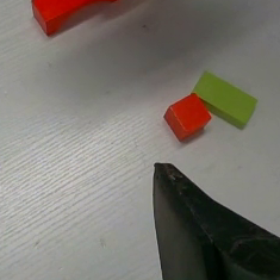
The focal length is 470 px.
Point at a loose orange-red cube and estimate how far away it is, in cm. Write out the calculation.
Location: (188, 117)
Edges: (170, 129), (205, 106)
Size in pixels = sqrt((205 - 170)^2 + (129 - 106)^2) = 42 px
Real size ≈ 3.3 cm
Distance from the camera = focal length * real size / size in pixels = 470 * 3.3 / 42 = 36.9 cm
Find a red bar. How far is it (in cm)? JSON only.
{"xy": [69, 2], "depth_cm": 38.9}
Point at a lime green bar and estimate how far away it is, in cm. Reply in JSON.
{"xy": [225, 98], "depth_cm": 38.0}
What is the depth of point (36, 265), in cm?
34.5
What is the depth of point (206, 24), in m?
0.415
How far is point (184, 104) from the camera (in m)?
0.365
